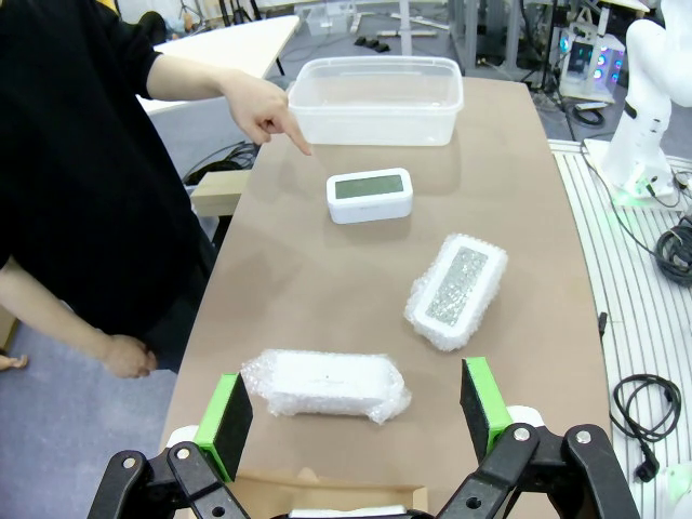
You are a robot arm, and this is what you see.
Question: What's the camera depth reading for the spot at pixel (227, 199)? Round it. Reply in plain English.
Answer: Depth: 172 centimetres.

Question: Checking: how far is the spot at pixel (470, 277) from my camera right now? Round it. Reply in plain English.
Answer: Roughly 48 centimetres.

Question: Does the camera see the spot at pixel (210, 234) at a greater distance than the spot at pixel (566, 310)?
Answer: Yes

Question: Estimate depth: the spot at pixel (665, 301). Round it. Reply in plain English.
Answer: Roughly 62 centimetres from the viewpoint.

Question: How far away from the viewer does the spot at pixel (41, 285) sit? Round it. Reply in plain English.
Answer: It's roughly 49 centimetres from the lens.

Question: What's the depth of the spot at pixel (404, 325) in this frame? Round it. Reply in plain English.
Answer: That's 53 centimetres.

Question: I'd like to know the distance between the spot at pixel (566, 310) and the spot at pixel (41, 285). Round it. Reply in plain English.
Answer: Just about 80 centimetres.

